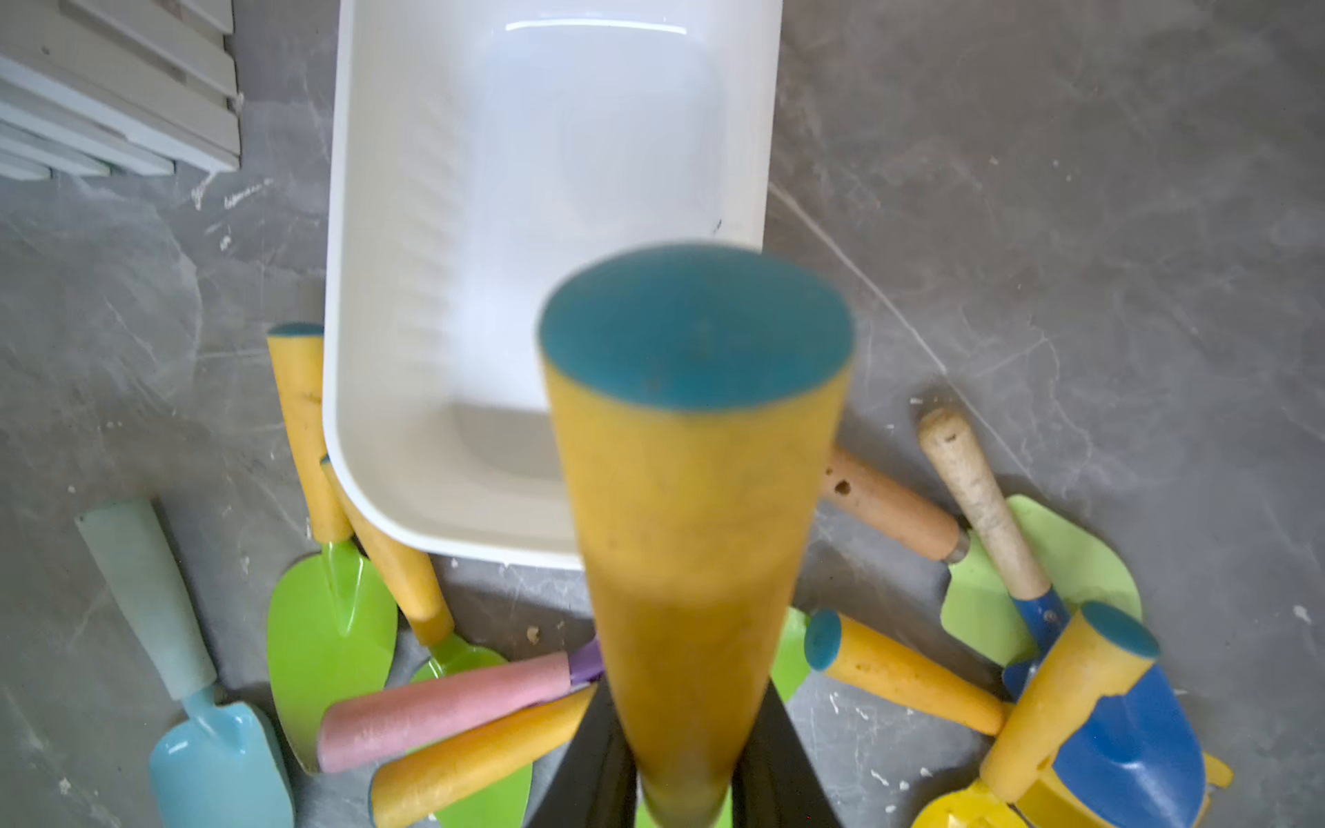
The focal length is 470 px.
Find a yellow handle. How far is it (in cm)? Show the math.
Position in the image: (292, 340)
Edge pixels: (292, 323), (326, 543)
Size in the image = sqrt((326 - 292)^2 + (543 - 323)^2) = 223 px
Actual size: about 10.4 cm
Depth = focal length * actual size / size in the image = 470 * 10.4 / 223 = 21.9 cm
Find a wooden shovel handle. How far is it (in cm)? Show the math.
Position in the image: (949, 444)
Edge pixels: (932, 411), (1030, 600)
Size in the image = sqrt((1030 - 932)^2 + (600 - 411)^2) = 213 px
Actual size: about 9.5 cm
Depth = focal length * actual size / size in the image = 470 * 9.5 / 213 = 21.0 cm
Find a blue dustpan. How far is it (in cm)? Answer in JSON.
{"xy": [218, 771], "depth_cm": 26.5}
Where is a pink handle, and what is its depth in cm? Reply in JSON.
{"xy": [397, 720], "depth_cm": 20.0}
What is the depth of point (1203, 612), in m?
0.23
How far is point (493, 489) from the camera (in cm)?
23.0
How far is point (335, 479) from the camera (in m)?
0.22
